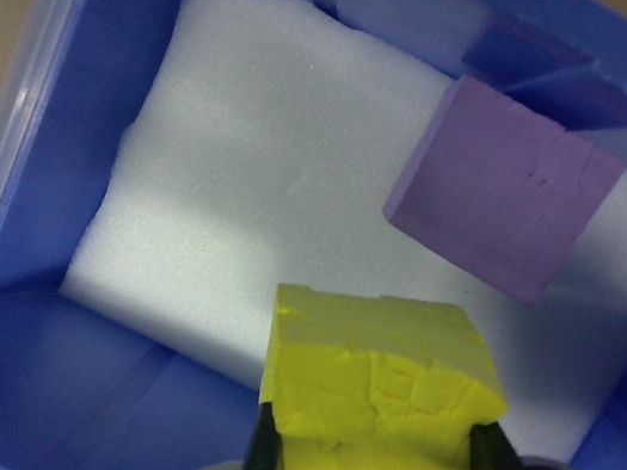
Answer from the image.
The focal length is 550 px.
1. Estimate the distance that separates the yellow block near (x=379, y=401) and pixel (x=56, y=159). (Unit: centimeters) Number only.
17.2
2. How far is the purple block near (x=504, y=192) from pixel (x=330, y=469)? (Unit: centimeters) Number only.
10.5
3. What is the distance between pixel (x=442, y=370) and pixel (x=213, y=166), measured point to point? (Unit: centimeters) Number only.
15.4
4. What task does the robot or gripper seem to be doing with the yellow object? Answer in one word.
Grasping
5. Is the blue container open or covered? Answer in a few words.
Open at the top
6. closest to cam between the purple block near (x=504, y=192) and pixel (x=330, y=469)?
pixel (x=330, y=469)
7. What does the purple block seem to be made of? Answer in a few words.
Soft foam
